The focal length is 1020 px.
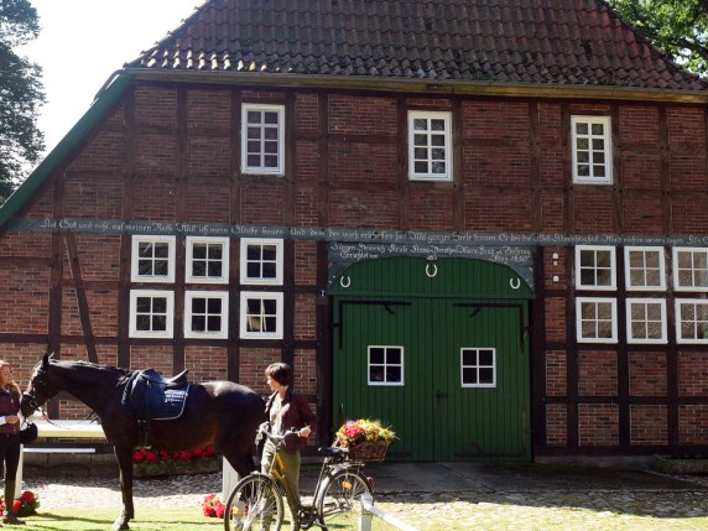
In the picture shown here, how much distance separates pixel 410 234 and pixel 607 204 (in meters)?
3.40

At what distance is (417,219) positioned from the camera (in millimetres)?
16702

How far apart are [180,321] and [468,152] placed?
545cm

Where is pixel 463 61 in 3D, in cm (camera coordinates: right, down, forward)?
(177, -335, 1693)

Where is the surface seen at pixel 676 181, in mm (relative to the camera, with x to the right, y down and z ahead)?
(5375, -1425, 17793)

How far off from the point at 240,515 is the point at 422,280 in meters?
8.01

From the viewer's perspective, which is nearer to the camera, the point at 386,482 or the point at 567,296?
the point at 386,482

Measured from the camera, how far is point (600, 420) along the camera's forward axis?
16981 mm

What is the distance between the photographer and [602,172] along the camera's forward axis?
17563 millimetres

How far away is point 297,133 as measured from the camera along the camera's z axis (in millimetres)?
16407

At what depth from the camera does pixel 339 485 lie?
10.6m

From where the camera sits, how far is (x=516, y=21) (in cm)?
1773

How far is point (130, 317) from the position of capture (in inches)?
614

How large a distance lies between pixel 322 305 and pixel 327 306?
0.09 metres

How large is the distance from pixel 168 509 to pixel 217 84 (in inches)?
286

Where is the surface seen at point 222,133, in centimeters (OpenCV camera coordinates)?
(-212, -213, 1620)

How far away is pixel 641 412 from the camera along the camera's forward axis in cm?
1715

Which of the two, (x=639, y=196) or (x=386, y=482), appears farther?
(x=639, y=196)

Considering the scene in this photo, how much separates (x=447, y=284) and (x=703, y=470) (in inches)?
191

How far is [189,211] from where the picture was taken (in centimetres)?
1594
